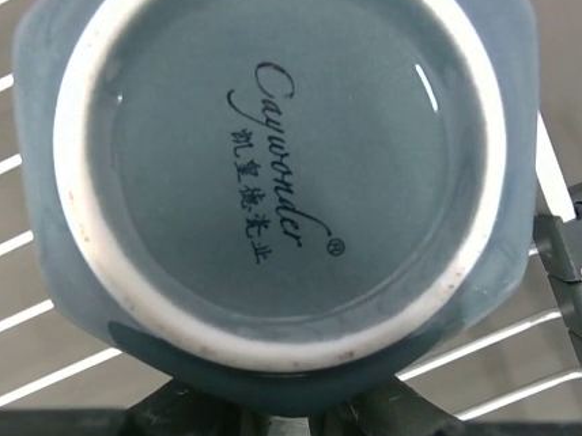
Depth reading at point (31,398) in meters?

approximately 0.220 m

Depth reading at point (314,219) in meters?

approximately 0.059 m

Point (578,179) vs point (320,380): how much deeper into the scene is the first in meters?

approximately 0.144 m

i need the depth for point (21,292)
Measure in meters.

approximately 0.216 m

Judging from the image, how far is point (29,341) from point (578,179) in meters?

approximately 0.234 m

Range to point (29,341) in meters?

approximately 0.218 m

